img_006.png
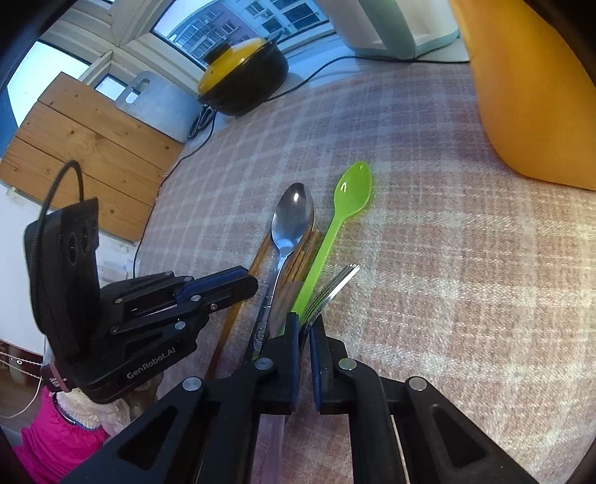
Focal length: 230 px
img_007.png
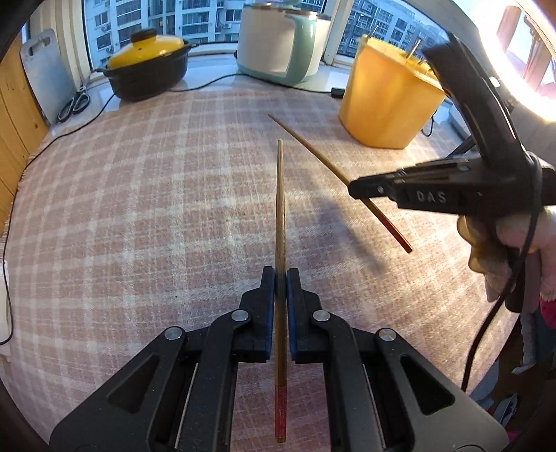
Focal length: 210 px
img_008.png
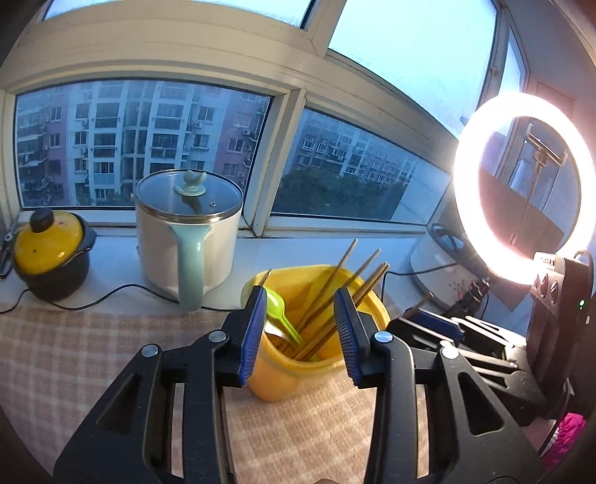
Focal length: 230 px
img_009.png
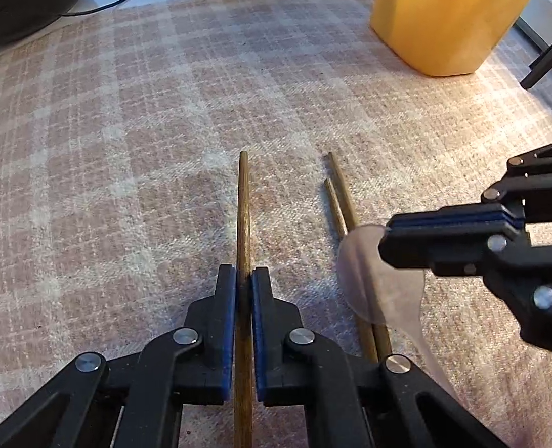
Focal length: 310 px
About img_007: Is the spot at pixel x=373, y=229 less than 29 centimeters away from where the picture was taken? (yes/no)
yes

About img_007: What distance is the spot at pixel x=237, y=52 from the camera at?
about 31.6 centimeters

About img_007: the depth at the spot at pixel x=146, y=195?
about 18.1 centimeters

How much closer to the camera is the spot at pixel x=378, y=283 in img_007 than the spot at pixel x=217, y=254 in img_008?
12.9 centimeters

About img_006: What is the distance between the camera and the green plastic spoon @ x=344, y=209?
about 14.3 centimeters

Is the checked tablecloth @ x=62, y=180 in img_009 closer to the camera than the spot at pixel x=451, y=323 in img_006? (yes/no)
no

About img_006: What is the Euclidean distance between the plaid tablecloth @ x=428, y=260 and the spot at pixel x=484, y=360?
about 6.2 centimeters

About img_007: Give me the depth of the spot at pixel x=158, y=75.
about 24.4 centimeters

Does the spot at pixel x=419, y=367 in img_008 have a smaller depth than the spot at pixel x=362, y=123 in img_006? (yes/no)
yes

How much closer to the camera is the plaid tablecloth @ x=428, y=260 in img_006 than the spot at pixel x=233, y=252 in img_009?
2.9 centimeters

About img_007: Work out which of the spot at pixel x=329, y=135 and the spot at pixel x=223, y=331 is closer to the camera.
the spot at pixel x=223, y=331

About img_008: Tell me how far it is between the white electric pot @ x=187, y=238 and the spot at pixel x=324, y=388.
about 26.3 centimeters

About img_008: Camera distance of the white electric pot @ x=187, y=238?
about 23.9 centimeters

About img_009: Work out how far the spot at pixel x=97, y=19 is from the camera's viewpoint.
about 18.9 centimeters

